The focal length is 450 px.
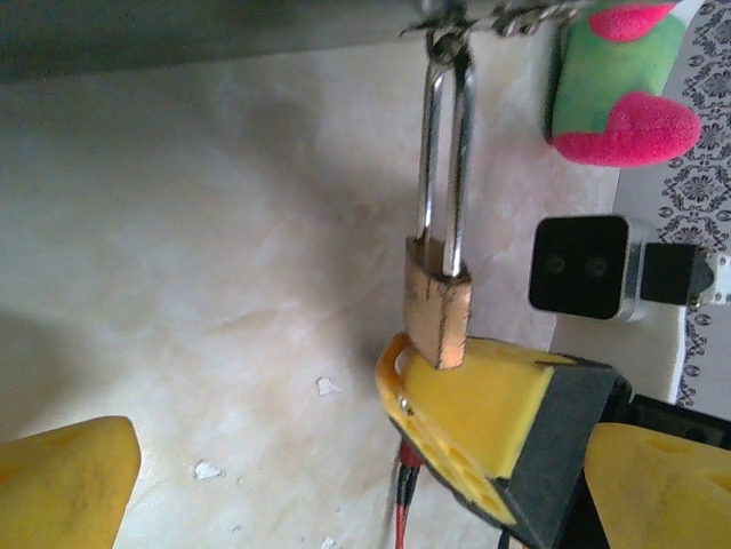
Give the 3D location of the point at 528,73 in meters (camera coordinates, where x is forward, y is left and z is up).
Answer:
(0.265, -0.101, 0.121)

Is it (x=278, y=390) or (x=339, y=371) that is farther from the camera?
(x=339, y=371)

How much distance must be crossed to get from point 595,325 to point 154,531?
0.565ft

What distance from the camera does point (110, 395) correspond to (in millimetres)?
108

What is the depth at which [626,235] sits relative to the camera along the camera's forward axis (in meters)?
0.168

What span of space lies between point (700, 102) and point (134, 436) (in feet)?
2.177

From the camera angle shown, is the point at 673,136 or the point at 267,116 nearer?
the point at 267,116

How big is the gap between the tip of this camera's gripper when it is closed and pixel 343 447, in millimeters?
98

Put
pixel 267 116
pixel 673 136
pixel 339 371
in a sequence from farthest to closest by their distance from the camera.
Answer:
pixel 673 136 > pixel 339 371 > pixel 267 116

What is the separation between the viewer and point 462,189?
4.04 inches

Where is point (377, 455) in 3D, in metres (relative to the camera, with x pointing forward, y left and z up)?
(0.206, -0.009, -0.081)

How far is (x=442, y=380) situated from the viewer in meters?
0.124

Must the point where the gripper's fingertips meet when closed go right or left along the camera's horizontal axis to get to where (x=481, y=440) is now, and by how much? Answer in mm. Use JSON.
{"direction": "right", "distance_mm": 31}

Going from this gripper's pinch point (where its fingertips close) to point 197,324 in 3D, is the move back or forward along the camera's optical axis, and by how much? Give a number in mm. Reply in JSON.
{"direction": "forward", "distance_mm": 30}

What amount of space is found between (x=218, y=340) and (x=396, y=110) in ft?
0.361

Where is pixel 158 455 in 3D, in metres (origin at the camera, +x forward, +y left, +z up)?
(0.121, 0.054, -0.048)

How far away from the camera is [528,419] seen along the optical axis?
118mm

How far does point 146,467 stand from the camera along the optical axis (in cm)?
11.9

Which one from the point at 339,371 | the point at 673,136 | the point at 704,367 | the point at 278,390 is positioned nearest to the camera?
the point at 278,390

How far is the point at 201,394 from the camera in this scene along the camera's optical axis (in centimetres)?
12.8

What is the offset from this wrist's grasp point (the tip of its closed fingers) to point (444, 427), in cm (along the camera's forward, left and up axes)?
(2.6, -2.2, -0.5)

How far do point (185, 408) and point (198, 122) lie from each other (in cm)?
7.7

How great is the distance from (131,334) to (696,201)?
0.614 metres

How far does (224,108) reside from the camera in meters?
0.119

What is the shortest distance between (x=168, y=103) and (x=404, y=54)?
10.2cm

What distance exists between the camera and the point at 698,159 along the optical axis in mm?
518

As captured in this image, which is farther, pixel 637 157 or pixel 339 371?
pixel 637 157
